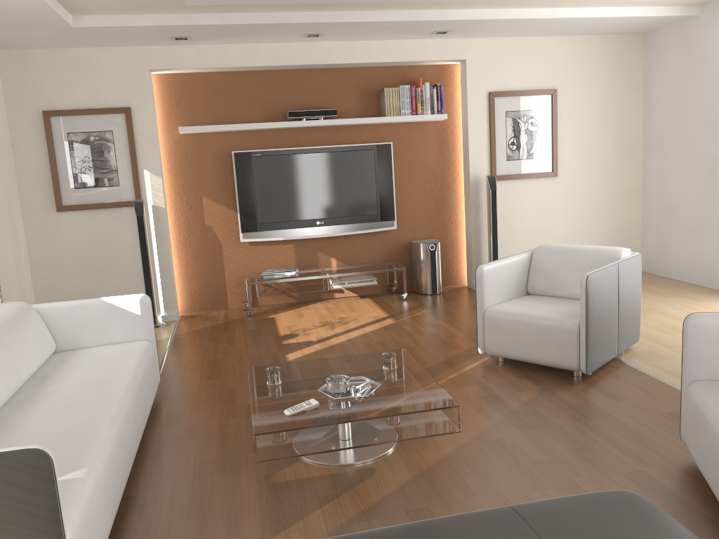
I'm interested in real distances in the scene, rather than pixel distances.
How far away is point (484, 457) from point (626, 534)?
4.00 feet

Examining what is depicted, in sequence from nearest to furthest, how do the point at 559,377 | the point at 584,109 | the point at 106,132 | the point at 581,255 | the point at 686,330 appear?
the point at 686,330 < the point at 559,377 < the point at 581,255 < the point at 106,132 < the point at 584,109

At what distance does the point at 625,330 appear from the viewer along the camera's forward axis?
4051 mm

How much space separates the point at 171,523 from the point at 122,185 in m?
3.91

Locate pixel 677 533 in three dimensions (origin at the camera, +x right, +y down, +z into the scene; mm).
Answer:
(854, 710, 1673)

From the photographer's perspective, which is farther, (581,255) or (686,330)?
(581,255)

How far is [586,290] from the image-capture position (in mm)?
3583

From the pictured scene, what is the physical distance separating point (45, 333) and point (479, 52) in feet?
15.3

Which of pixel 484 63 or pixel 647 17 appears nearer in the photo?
pixel 647 17

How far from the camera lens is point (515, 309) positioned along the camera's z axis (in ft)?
13.1

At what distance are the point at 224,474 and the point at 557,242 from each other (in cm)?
483

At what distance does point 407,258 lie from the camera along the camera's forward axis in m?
6.60

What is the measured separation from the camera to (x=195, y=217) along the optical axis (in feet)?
20.0

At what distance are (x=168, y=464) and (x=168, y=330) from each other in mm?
2697

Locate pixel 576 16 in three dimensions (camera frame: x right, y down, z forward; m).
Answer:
(1.91, -2.22, 5.46)

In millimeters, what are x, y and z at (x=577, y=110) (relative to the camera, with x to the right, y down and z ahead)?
(2260, -1649, 6455)

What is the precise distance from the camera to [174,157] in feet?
19.6

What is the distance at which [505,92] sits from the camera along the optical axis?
246 inches

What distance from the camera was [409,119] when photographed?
243 inches

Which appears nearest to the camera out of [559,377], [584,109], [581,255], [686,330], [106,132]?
[686,330]

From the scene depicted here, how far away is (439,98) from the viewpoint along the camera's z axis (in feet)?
20.4

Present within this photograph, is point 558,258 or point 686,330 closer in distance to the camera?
point 686,330

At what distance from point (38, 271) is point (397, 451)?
4168 mm
